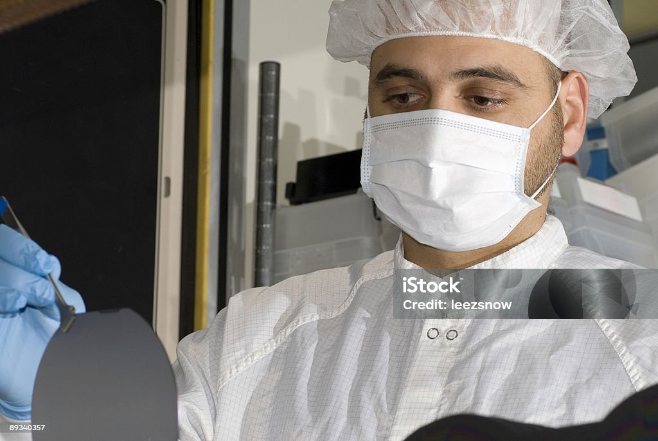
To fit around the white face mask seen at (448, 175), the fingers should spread 5.7 inches.
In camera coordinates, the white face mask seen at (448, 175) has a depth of 35.8 inches.
